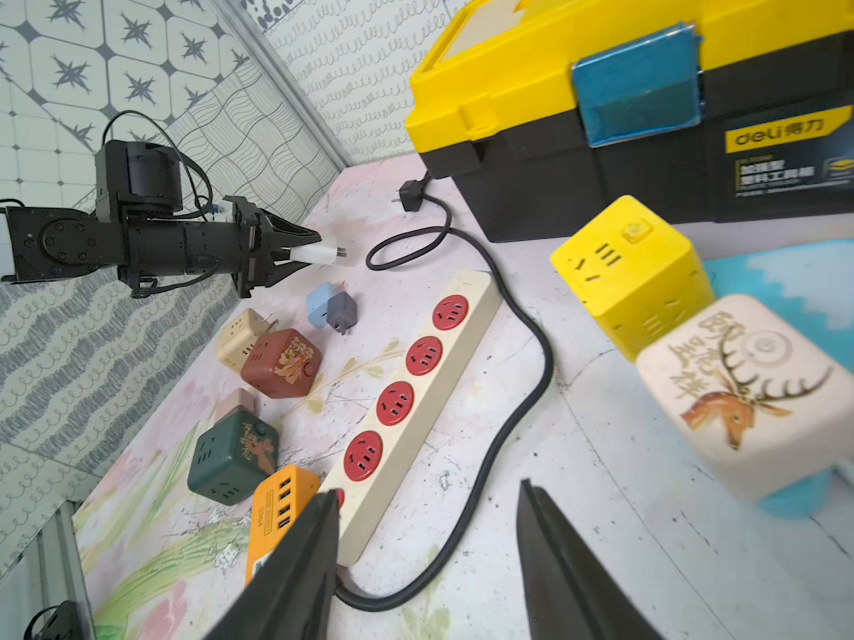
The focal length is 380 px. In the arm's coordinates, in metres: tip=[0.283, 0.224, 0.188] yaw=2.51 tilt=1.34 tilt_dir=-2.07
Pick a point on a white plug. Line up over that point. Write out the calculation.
White plug: pixel (322, 253)
Spot straight below the gripper: (585, 638)
Offset right in the picture ≈ -0.216 m
Offset up in the picture ≈ 0.373 m
Picture right, in the arm's axes = (cos(yaw), sin(yaw)) = (cos(2.51), sin(2.51)) = (-0.807, 0.590)
Picture up, in the arm's axes = (-sin(yaw), cos(yaw)) = (-0.590, -0.807)
Move = offset right × picture right + offset up × picture up = -0.216 × (-0.807, 0.590) + 0.373 × (-0.590, -0.807) = (-0.046, -0.428) m
Target = tip + move = (0.283, 0.224) + (-0.046, -0.428) = (0.237, -0.204) m
Length of the move = √((-0.046)² + (-0.428)²) = 0.430 m
Lined up to begin with (within 0.02 m)? 0.430 ≥ 0.02, so no
